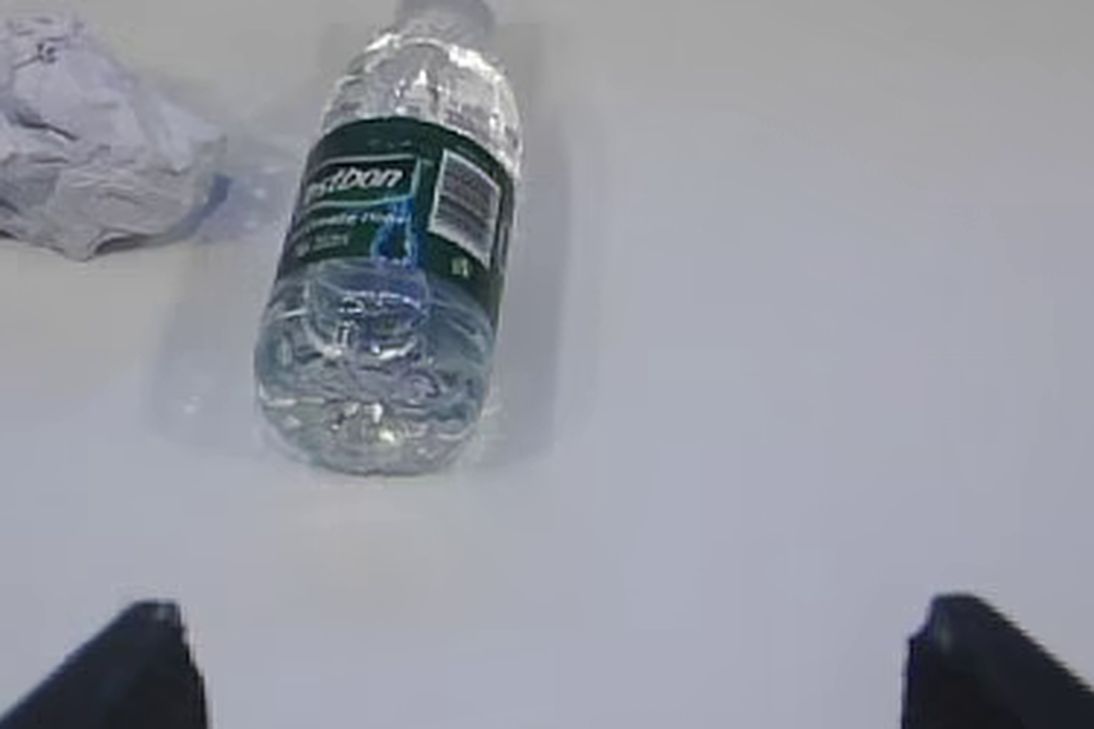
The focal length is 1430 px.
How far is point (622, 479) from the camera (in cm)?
39.5
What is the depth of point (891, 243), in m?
0.455
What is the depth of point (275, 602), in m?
0.369
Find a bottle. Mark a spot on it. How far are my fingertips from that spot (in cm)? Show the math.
Where the fingertips would meet: pixel (546, 641), depth ≈ 12.1 cm
Bottle: pixel (374, 345), depth ≈ 35.8 cm
Ahead = object depth - fingertip depth = 35.8 - 12.1 = 23.7 cm
Right of the fingertips ≈ -4.5 cm
Down from the fingertips ≈ -2.4 cm
Total distance = sqrt(ahead^2 + right^2 + down^2) = sqrt(23.7^2 + (-4.5)^2 + (-2.4)^2) = 24.2 cm
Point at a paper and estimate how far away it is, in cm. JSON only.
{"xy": [13, 132], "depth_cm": 40.2}
